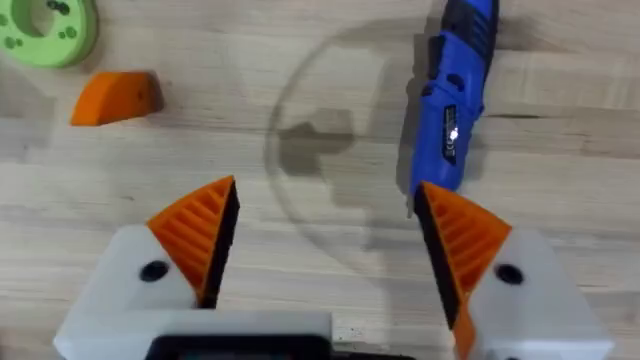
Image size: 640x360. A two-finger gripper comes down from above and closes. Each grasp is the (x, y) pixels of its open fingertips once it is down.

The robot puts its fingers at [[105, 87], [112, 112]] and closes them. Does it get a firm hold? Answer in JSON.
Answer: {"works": false, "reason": "too_narrow"}

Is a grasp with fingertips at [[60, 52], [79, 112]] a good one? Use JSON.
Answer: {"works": false, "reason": "finger_hits_object"}

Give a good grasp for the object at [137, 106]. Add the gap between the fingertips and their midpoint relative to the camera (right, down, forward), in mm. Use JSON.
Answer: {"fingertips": [[101, 70], [116, 129]], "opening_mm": 47, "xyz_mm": [-172, -59, 292]}

